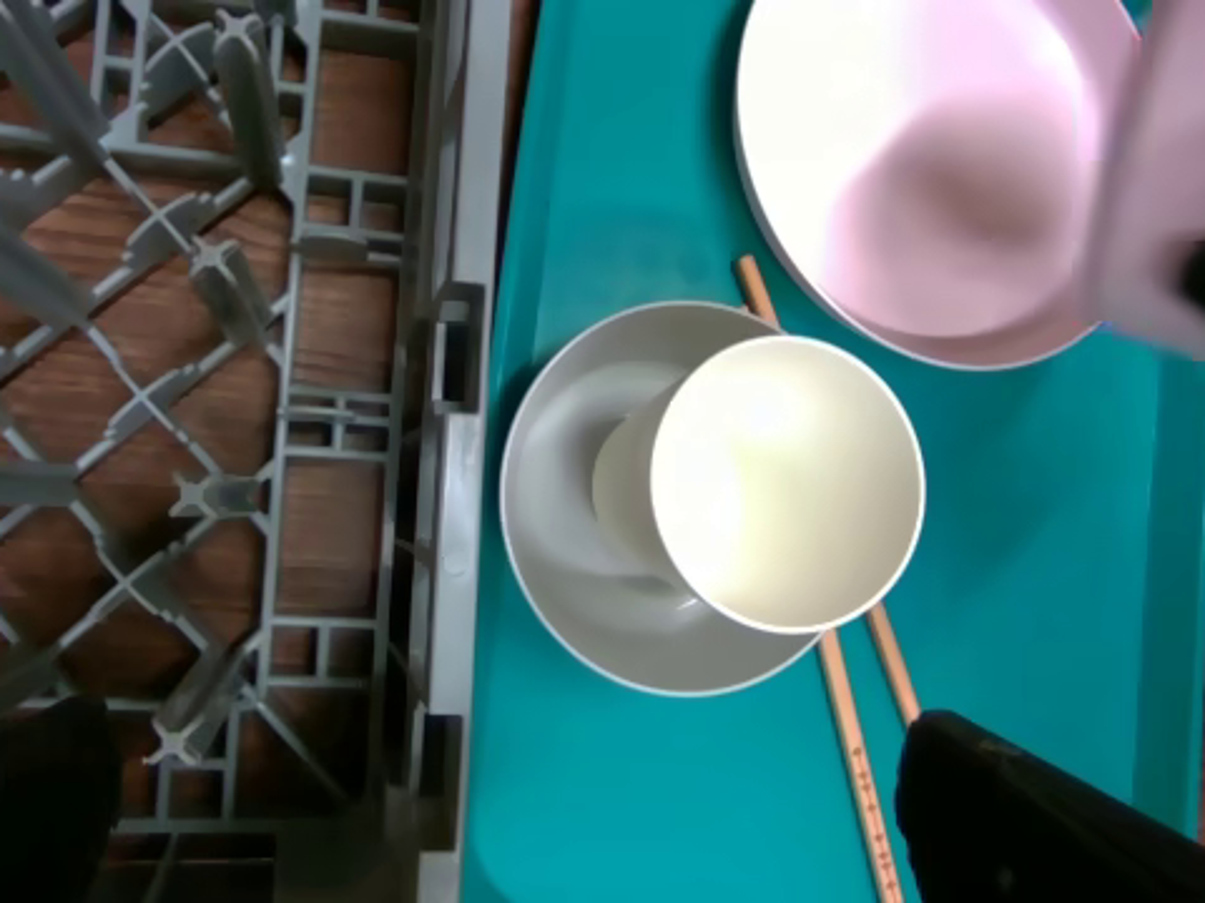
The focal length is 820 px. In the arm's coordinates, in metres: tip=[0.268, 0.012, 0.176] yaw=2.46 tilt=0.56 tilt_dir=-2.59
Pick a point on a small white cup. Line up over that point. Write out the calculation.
Small white cup: pixel (756, 472)
Going straight down, the gripper lands at: (427, 634)
Error right in the picture ≈ 0.088 m
Error up in the picture ≈ 0.038 m
Picture right, in the arm's axes = (cos(yaw), sin(yaw)) = (cos(2.46), sin(2.46)) = (-0.777, 0.630)
Picture up, in the arm's axes = (-sin(yaw), cos(yaw)) = (-0.630, -0.777)
Move = error right · picture right + error up · picture up = 0.088 · (-0.777, 0.630) + 0.038 · (-0.630, -0.777) = (-0.092, 0.026) m
Target = tip + move = (0.268, 0.012) + (-0.092, 0.026) = (0.176, 0.038) m
Length of the move = √((-0.092)² + 0.026²) = 0.096 m
Lined up to begin with (within 0.02 m)? 0.096 ≥ 0.02, so no
